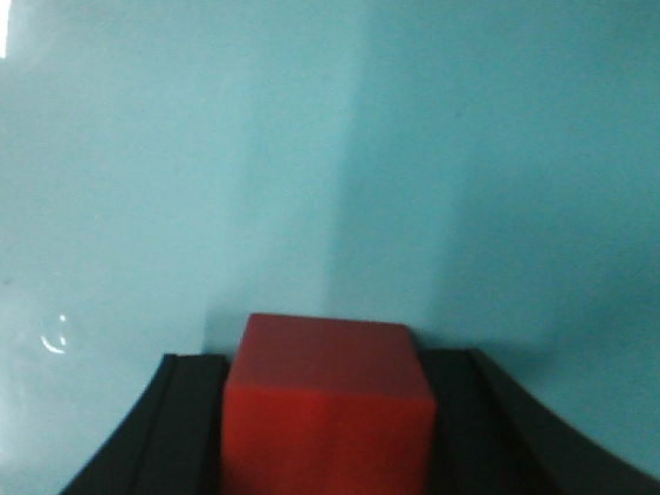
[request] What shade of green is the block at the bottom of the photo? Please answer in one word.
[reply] Red
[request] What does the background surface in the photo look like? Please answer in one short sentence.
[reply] It is a smooth, light teal surface with soft shadows.
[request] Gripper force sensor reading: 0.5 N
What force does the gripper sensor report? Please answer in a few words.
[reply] 0.5 N
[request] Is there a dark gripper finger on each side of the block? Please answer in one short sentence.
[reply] Yes, there is a dark finger on each side of it.
[request] depth from camera for the red cube at pixel <327, 424>
[reply] Approx. 9.5 cm
